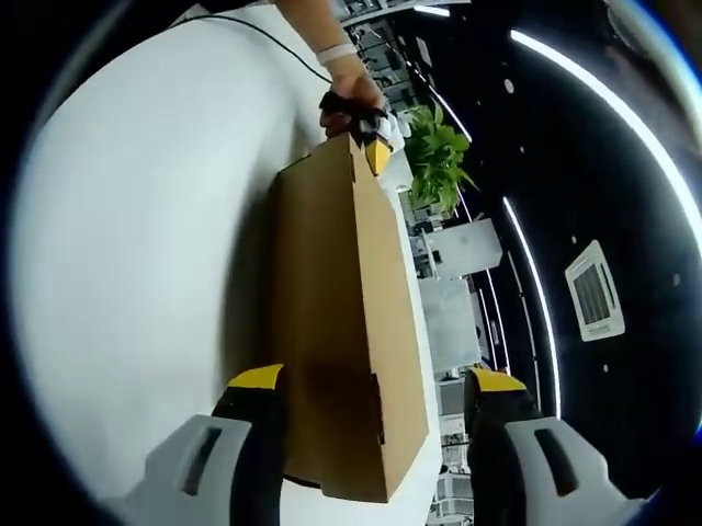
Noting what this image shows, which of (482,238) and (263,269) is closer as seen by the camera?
(263,269)

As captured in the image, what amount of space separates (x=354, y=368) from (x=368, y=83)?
1.260ft

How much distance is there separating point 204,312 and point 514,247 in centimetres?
532.5

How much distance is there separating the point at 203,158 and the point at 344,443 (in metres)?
0.220

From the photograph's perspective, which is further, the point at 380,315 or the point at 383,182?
the point at 383,182

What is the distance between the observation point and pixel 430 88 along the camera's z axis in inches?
166.32

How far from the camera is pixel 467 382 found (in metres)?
0.096

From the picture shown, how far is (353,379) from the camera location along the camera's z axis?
112 millimetres

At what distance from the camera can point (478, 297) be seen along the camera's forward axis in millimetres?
5077

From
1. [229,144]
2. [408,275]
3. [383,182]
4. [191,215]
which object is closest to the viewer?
[191,215]

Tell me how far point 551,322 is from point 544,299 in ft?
1.402

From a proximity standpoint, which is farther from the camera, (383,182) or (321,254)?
(383,182)

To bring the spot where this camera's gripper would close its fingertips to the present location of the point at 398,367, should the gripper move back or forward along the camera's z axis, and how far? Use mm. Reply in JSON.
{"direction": "forward", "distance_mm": 28}

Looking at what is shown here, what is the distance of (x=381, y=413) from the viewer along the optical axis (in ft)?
0.341

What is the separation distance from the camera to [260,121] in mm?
211

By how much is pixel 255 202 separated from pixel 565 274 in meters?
3.609

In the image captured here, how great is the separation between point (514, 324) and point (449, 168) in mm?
5446

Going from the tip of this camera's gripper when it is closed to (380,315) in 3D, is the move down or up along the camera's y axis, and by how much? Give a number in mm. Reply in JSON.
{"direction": "up", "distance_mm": 24}

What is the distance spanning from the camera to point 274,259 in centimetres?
17.6

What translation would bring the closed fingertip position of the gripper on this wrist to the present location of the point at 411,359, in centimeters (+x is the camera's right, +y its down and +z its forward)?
(3.0, 3.0, 7.1)

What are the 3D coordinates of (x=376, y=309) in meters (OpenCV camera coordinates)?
(0.006, 0.027, 0.144)

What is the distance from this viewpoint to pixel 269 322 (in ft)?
0.503

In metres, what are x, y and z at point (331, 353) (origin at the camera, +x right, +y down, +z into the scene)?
(-0.020, 0.048, 0.123)

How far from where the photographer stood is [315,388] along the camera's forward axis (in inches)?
4.62

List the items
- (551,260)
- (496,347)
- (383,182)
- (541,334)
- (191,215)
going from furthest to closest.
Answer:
(496,347), (541,334), (551,260), (383,182), (191,215)

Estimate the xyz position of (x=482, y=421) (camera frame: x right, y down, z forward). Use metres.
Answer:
(0.042, 0.057, 0.063)

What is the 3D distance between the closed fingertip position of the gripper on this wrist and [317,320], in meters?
0.048
